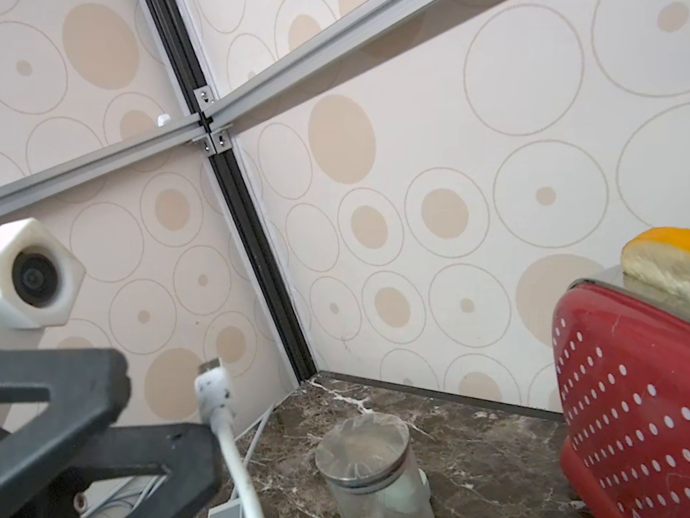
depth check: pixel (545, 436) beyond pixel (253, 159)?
Nope

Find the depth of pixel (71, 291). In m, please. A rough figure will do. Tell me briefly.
0.18 m.

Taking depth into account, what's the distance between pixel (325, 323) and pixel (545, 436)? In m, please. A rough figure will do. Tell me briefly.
Around 0.37 m, point to point.

